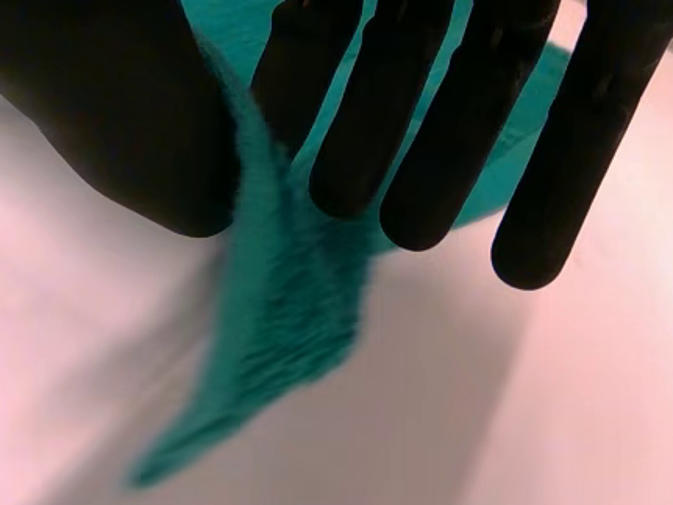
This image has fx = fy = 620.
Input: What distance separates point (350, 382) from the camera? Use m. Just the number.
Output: 0.156
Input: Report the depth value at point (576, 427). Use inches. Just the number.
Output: 6.8
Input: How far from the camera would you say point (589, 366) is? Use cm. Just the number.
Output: 19.0
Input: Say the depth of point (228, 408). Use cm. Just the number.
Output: 14.1
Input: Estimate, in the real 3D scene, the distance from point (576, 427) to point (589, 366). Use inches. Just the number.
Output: 1.0
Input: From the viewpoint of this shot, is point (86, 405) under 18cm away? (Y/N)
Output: Y
